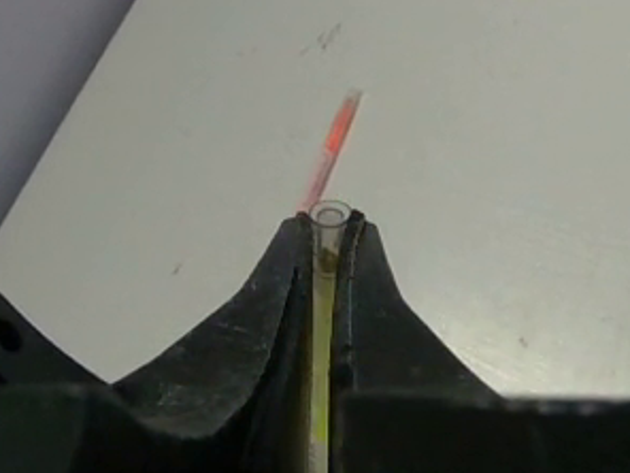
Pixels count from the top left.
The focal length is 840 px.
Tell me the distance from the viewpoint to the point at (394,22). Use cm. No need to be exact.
63 cm
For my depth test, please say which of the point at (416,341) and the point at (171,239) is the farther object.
The point at (171,239)
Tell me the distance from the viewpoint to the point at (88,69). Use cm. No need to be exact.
82 cm
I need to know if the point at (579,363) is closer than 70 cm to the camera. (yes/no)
Yes
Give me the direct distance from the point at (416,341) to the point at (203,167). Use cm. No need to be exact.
60 cm
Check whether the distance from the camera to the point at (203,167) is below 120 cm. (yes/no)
Yes
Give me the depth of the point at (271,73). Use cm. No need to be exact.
68 cm
